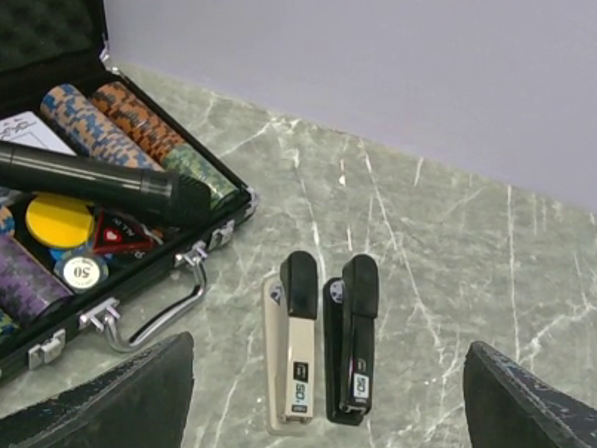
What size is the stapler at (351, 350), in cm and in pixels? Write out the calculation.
Physical span ≈ 14.5 cm
Edges: (351, 261), (351, 425)
Span in the image = 425 − 261 = 164 px
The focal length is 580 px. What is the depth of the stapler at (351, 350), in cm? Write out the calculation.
Depth = focal length × physical span ÷ span in the image = 580 × 14.5 ÷ 164 = 51.3 cm
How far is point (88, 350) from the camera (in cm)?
44.0
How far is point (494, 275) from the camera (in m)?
0.710
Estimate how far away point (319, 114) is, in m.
0.722
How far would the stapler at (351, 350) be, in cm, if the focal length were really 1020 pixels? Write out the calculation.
Depth = focal length × physical span ÷ span in the image = 1020 × 14.5 ÷ 164 = 90.2 cm
